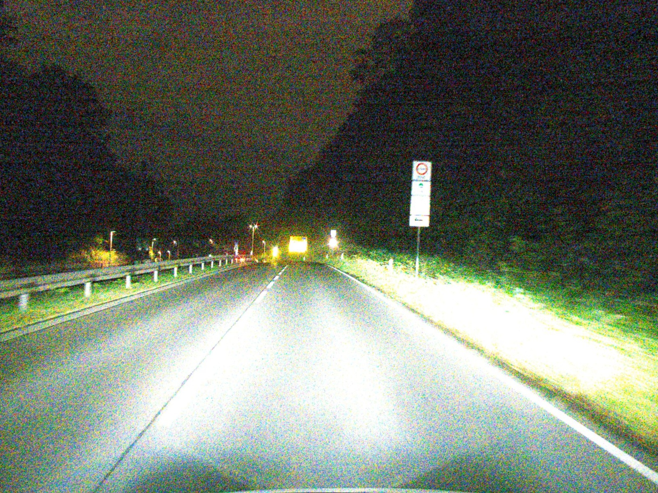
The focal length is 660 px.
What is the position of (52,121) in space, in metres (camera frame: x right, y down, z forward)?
(-17.73, -7.64, 42.39)

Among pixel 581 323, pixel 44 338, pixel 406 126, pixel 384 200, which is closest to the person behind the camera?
pixel 581 323

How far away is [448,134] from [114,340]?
1940 cm

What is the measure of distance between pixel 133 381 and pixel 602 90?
7840 millimetres

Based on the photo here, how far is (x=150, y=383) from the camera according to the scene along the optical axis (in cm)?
735

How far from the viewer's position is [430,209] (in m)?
26.6

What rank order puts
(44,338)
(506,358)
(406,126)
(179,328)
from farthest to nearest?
(406,126) → (179,328) → (44,338) → (506,358)

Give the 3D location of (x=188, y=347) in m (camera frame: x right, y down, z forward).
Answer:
(-2.08, 1.43, 9.83)

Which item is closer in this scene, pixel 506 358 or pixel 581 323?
pixel 581 323

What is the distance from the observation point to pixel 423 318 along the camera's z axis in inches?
557

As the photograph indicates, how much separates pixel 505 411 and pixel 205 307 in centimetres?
1094

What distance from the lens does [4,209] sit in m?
37.1

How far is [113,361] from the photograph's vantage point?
880 cm

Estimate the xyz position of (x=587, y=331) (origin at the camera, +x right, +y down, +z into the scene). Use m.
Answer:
(2.46, 0.77, 6.34)

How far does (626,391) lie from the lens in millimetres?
6017

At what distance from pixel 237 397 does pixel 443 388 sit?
2246 mm

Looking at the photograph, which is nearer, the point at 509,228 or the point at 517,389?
the point at 517,389

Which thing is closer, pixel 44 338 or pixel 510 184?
pixel 44 338

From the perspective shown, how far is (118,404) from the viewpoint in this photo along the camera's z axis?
6.43 metres

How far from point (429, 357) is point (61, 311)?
27.2 feet

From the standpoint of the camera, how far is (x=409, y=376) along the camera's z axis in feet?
25.9

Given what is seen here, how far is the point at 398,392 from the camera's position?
7.00 metres

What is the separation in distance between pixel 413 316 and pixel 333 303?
3.44m
